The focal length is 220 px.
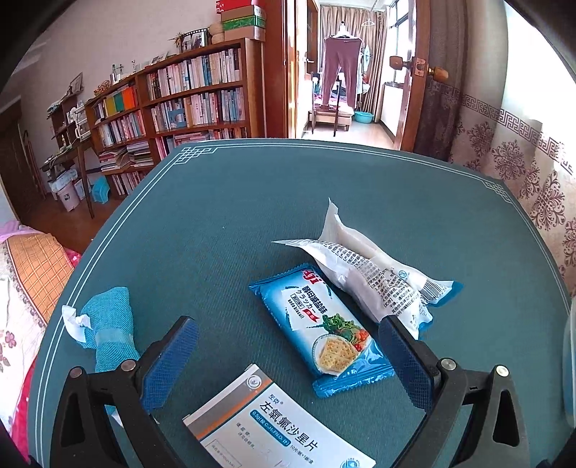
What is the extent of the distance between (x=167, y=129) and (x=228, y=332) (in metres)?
1.574

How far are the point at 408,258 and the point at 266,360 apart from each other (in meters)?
0.160

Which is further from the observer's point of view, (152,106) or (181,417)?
(152,106)

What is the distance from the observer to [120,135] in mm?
1221

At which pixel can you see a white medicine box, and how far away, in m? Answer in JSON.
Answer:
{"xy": [274, 428], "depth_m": 0.095}

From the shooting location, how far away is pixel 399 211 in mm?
244

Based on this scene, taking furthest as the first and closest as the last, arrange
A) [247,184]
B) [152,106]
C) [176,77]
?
1. [152,106]
2. [176,77]
3. [247,184]

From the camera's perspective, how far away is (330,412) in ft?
0.380

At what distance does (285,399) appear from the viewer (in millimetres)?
107

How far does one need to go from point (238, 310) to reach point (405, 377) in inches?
5.09

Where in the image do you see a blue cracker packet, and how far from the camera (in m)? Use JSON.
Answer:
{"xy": [317, 331], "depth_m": 0.134}

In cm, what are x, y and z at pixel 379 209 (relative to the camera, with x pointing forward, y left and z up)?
(24.6, -10.7, 5.2)

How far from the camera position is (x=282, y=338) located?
15.2 cm

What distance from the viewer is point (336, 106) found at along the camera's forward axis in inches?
94.99

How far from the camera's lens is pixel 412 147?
53.3cm

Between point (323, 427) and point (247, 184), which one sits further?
point (247, 184)

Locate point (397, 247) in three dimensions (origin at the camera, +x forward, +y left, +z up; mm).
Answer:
(207, -109, 6)

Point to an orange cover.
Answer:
(29, 274)

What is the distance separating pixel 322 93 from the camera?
2.122 meters

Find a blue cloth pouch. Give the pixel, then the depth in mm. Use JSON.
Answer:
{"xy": [108, 324], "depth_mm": 119}

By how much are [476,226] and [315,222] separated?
0.777 feet
